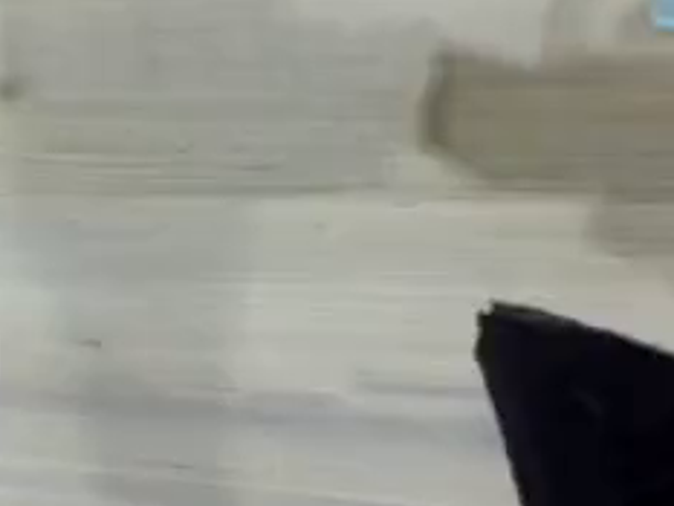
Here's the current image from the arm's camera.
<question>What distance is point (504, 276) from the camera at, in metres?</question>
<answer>Point (504, 276) appears at a camera distance of 0.455 m.</answer>
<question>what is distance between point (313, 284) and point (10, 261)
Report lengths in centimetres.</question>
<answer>The estimated distance from point (10, 261) to point (313, 284) is 15.8 cm.</answer>
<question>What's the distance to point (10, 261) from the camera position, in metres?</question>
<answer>The camera is separated from point (10, 261) by 0.517 m.</answer>
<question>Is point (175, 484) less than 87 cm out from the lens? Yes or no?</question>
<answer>Yes</answer>
